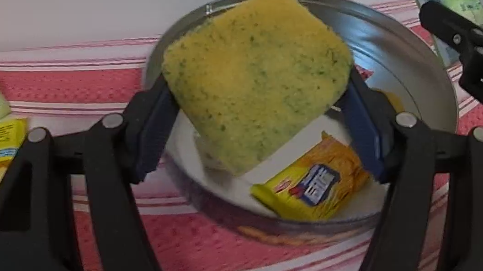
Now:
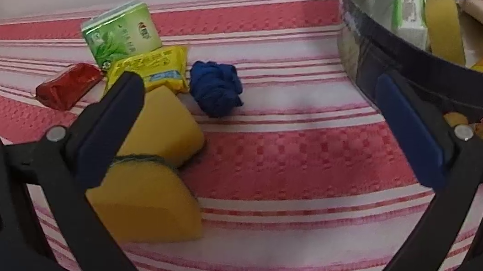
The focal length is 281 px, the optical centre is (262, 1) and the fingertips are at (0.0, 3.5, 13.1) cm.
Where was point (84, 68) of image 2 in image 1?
out of view
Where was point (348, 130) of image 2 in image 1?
[159, 218]
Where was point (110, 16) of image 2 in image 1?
out of view
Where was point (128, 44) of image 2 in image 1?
out of view
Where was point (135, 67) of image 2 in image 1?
out of view
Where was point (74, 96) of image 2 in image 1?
out of view
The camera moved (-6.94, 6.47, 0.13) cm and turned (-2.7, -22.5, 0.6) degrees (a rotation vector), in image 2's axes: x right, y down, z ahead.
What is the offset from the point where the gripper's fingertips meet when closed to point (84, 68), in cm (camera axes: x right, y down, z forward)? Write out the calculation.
Same point in image 1: out of view, so can't triangulate
Depth by eye ≈ 23.3 cm
Right of the camera ≈ -17.8 cm
Down from the camera ≈ 6.7 cm
Offset = (right, down, depth) − fingertips = (-17.8, 6.7, 23.3) − (0.0, 3.5, 13.1) = (-17.8, 3.2, 10.2) cm
Is that point where the fingertips would close? no
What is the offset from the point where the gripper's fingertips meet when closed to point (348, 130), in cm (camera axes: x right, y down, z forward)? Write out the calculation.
Same point in image 1: (159, 218)
Lens distortion: too large to triangulate
Depth by eye ≈ 17.3 cm
Right of the camera ≈ 5.9 cm
Down from the camera ≈ 8.9 cm
Offset = (right, down, depth) − fingertips = (5.9, 8.9, 17.3) − (0.0, 3.5, 13.1) = (5.9, 5.4, 4.2) cm
Is that point where the fingertips would close? no
